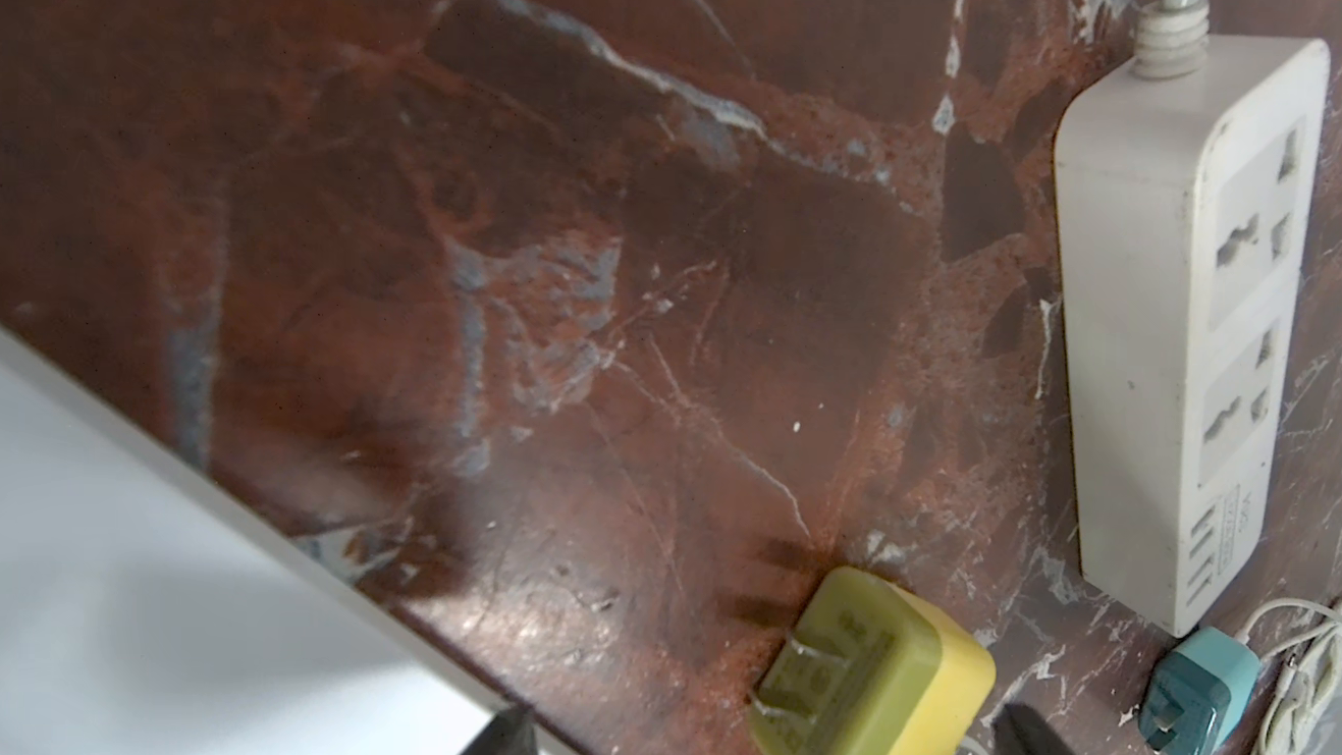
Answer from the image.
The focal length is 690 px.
(1) The direction from the power strip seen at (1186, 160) to the teal adapter in the image: down or up?
Solution: Down.
(2) left or right: which way does the power strip go to reach the yellow charger block seen at (873, 691)?
Solution: Left.
(3) does moving the yellow charger block seen at (873, 691) to the teal adapter mean bringing it closer to the camera or farther from the camera?
Solution: Farther.
(4) hey, in this photo is the yellow charger block seen at (873, 691) on the left or right side of the teal adapter?
Solution: Left.
